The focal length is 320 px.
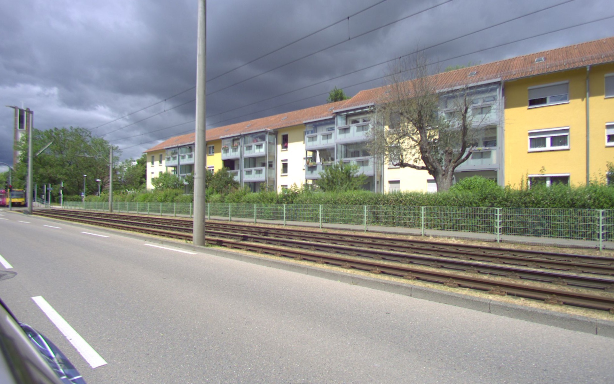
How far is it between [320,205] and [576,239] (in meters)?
11.5

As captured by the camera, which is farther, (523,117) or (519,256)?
(523,117)

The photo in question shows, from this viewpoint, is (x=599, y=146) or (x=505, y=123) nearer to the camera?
(x=599, y=146)

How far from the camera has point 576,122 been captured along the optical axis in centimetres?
1800

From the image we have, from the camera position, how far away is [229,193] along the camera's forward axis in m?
24.9

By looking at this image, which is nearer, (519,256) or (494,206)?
(519,256)

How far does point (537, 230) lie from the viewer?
1175cm

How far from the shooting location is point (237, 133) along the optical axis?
38.8m

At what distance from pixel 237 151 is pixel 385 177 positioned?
1741cm

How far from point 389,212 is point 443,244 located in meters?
5.29

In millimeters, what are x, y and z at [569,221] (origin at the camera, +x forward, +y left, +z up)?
(11135, -9319, -1053)

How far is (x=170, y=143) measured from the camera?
51241 millimetres

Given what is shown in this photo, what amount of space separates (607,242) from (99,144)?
92.1m

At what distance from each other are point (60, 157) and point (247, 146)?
57776 millimetres

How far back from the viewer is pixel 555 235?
11397mm

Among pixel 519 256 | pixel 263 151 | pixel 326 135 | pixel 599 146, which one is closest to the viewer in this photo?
pixel 519 256

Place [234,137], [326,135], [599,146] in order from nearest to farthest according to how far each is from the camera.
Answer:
[599,146], [326,135], [234,137]

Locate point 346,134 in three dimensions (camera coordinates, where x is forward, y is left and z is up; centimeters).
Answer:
(2517, -349, 435)

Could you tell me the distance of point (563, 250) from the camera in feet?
30.0

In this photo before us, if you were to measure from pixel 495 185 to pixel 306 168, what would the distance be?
17.5m

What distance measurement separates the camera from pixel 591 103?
1761cm

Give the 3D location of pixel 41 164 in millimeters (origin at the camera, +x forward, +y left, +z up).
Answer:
(72219, 59098, 5731)

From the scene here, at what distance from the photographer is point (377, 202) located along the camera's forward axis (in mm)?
16077
